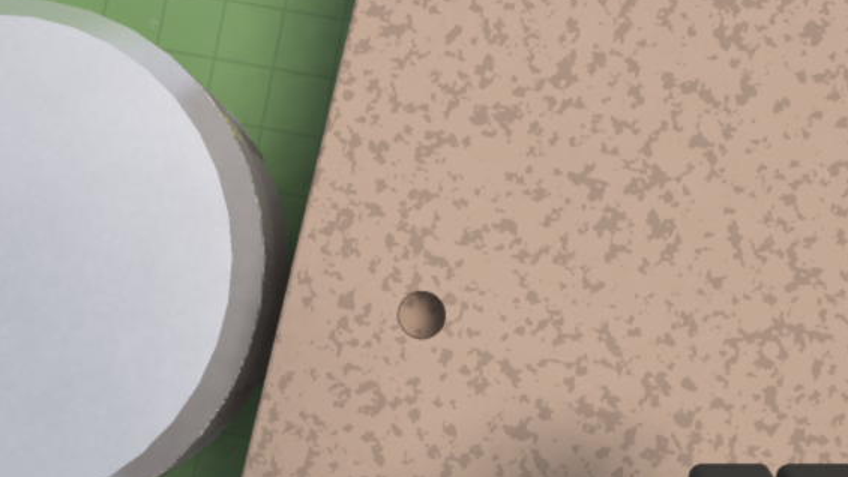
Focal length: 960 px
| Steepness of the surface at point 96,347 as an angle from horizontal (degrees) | 0 |
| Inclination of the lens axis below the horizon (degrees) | 86 |
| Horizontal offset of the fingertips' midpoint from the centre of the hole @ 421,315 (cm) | 4.0 |
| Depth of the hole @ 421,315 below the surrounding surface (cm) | 0.7 |
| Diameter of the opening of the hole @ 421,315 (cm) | 0.7 |
